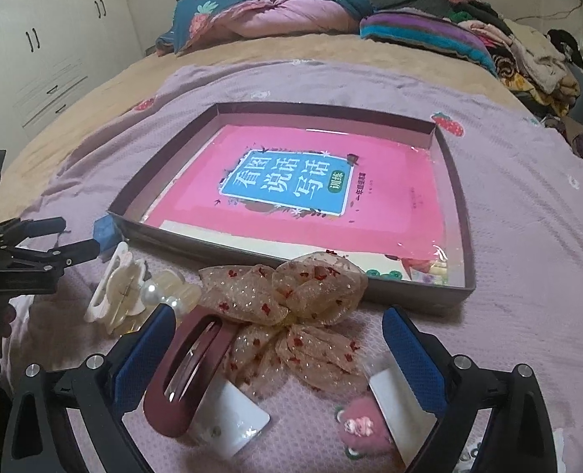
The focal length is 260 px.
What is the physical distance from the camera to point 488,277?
0.168m

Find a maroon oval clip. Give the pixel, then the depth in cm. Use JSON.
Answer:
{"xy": [189, 376], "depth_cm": 11.8}

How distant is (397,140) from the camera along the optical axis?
0.948 ft

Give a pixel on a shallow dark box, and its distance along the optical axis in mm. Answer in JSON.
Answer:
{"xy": [456, 208], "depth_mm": 186}

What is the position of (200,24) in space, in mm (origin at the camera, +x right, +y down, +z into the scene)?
(-406, -985, 838)

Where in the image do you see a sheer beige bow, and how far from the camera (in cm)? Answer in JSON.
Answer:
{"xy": [303, 296], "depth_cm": 13.3}

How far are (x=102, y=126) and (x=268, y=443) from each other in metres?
0.527

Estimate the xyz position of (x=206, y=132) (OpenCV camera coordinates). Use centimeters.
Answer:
(-11.5, -14.3, 32.0)

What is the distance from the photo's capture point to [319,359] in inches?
5.05

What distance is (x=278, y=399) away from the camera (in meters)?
0.134

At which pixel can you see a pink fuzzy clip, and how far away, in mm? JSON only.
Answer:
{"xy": [360, 427], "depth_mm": 103}

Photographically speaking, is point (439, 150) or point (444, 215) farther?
point (439, 150)

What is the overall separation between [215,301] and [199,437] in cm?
9.2

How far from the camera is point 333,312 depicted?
13.3 centimetres

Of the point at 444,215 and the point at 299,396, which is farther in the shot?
the point at 444,215

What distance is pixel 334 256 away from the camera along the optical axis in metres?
0.132

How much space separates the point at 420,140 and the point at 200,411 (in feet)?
1.144

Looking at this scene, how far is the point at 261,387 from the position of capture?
5.38 inches

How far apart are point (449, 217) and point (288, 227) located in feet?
0.469

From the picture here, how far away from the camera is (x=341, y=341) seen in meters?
0.132

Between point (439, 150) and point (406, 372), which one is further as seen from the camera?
point (439, 150)
